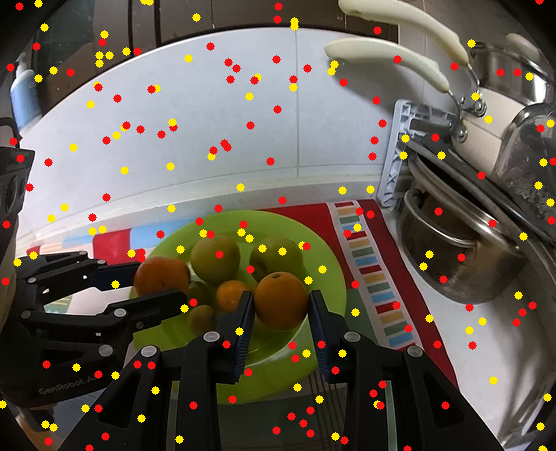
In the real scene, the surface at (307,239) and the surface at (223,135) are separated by 15.8 cm, point to point.
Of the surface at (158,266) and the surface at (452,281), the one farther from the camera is the surface at (452,281).
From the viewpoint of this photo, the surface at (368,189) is 28.7 cm away.
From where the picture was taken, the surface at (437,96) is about 20.0 cm away.
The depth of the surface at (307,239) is 23.3 cm.
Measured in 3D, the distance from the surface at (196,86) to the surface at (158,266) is 19.3 cm.
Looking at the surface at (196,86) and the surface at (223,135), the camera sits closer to the surface at (196,86).
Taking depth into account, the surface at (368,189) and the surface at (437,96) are 19.8 cm apart.
